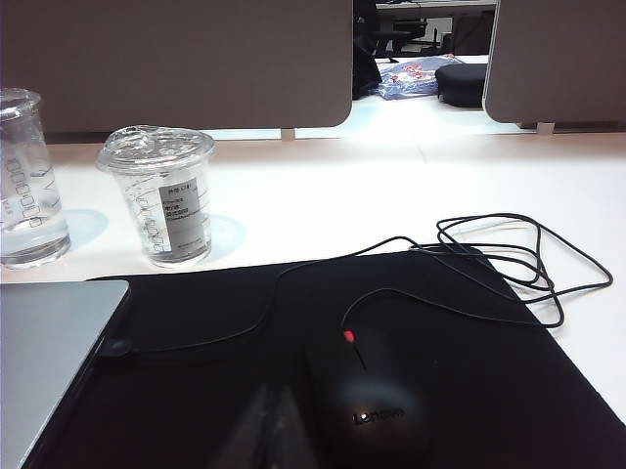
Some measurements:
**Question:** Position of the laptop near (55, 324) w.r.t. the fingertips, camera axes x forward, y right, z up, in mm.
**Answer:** 211, -172, -26

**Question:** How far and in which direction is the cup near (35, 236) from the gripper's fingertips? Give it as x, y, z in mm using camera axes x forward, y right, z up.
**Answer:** 307, -246, 34

